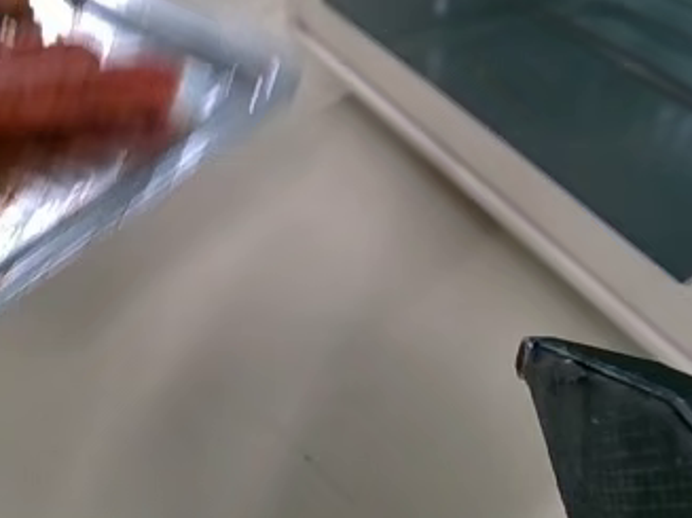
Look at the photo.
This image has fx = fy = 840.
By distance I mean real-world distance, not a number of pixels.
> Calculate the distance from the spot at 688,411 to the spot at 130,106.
about 20.4 cm
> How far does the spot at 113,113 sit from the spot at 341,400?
about 11.4 cm
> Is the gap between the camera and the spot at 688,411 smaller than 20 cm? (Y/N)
Y
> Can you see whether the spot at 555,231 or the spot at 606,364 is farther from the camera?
the spot at 555,231
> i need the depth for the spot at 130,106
about 24.9 cm
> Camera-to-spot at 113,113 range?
about 24.8 cm
